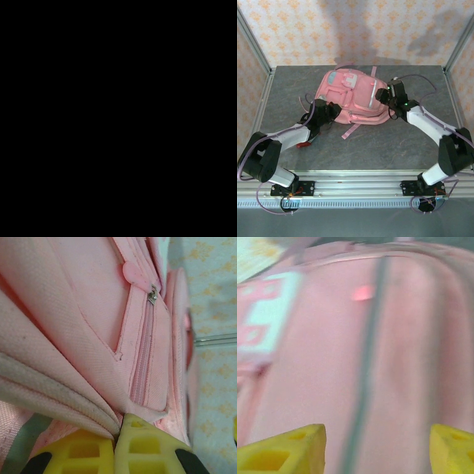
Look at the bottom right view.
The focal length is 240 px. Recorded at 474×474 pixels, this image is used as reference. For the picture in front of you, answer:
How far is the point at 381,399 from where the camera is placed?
17.0 cm

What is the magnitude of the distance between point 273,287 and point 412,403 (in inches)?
8.28

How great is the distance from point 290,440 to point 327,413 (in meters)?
0.112

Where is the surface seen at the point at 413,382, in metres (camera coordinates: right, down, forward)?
(0.039, 0.018, 0.162)

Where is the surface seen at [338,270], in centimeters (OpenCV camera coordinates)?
(-1.6, -8.1, 22.6)

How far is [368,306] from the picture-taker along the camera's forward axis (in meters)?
0.192

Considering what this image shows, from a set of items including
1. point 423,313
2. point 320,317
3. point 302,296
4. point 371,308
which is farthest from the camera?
point 302,296

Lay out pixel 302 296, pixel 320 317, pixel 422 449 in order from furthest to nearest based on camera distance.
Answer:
pixel 302 296 → pixel 320 317 → pixel 422 449

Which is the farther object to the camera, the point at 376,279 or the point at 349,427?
the point at 376,279

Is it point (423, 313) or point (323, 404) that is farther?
point (323, 404)

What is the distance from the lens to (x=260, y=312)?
27.5 cm

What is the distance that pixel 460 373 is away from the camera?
0.151 metres

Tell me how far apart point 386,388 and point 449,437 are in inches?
3.72

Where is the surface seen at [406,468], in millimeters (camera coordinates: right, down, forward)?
(31, 69, 146)

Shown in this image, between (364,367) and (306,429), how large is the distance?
10.0 centimetres

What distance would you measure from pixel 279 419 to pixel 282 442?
5.63 inches

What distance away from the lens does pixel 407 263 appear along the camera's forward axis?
18.8 centimetres

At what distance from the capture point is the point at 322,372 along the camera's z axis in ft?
0.658

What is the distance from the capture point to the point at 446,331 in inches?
6.33

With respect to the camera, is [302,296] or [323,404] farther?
[302,296]

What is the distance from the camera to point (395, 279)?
0.187m

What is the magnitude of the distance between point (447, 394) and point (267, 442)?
0.112 m

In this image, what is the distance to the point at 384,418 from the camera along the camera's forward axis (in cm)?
16.4
